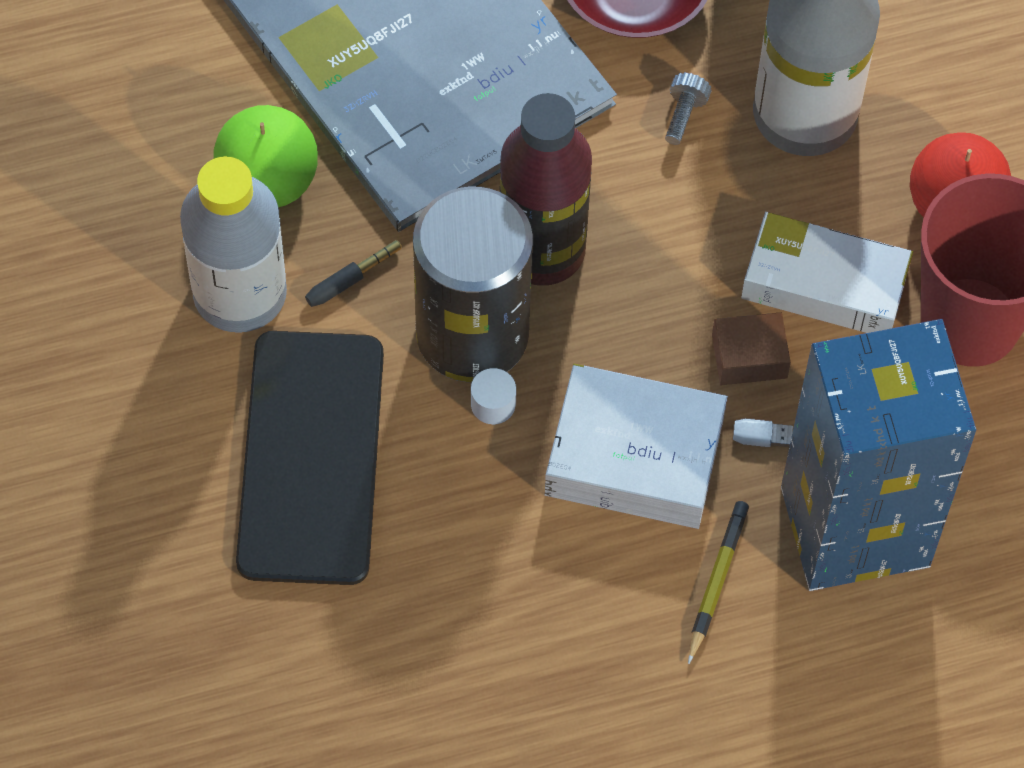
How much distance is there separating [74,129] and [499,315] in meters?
0.32

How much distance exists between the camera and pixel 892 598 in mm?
1818

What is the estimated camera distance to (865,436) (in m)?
1.66

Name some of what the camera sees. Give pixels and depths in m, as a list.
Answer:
- box (635,446): 1.824 m
- plug (348,276): 1.891 m

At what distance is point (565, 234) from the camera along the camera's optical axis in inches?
72.89

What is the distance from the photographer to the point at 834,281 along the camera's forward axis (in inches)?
73.91

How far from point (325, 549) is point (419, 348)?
138 millimetres

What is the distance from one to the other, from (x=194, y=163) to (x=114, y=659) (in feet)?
1.05

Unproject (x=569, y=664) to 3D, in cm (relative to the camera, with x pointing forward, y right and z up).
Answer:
(179.9, 3.2, -15.6)

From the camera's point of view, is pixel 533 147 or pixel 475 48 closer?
pixel 533 147

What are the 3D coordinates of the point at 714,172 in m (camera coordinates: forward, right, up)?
(1.937, 0.121, 0.127)

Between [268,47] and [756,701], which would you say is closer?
[756,701]

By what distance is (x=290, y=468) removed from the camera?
72.43 inches

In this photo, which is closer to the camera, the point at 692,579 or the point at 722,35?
the point at 692,579

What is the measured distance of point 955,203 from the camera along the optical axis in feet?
6.01

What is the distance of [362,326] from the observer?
1889 millimetres

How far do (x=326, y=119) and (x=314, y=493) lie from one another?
24.3 centimetres

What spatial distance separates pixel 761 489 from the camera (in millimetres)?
1847
